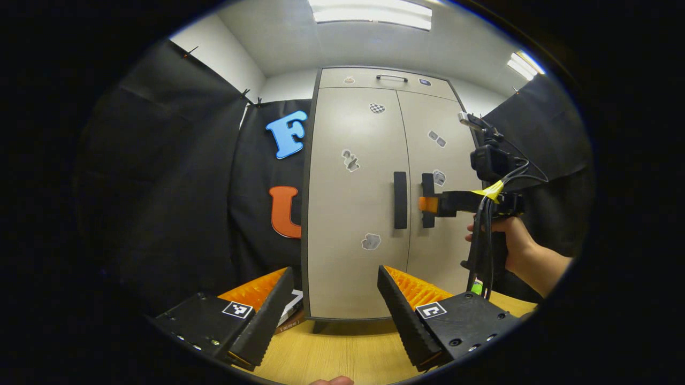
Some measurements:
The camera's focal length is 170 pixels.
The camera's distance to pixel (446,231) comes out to 0.359 m.
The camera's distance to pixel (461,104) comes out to 0.401 m.
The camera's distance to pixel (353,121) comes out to 0.403 m.
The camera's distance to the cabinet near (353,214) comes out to 0.375 m.
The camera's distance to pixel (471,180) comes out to 0.369 m.
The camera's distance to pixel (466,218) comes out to 0.359 m.
